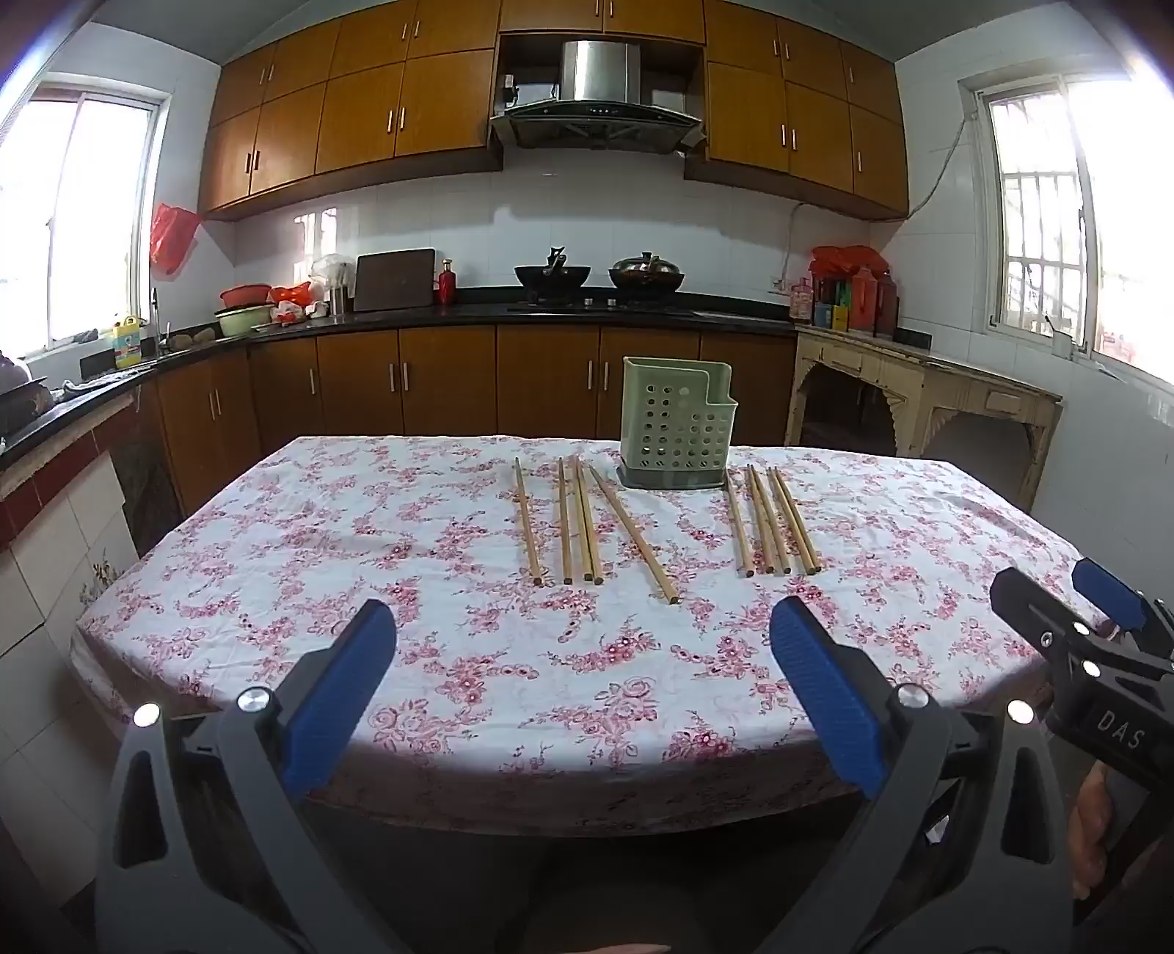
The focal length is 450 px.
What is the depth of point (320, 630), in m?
0.273
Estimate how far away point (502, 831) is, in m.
0.221
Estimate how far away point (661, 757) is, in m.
0.210
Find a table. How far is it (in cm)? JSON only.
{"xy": [441, 661], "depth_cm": 26.5}
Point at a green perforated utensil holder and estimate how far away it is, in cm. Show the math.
Location: (677, 424)
Opposite edges: (621, 422), (732, 428)
Apparent size = sqrt((732 - 621)**2 + (428 - 422)**2) = 111 px
Real size ~ 13.2 cm
Distance from the camera = focal length * real size / apparent size = 450 * 13.2 / 111 = 53.5 cm
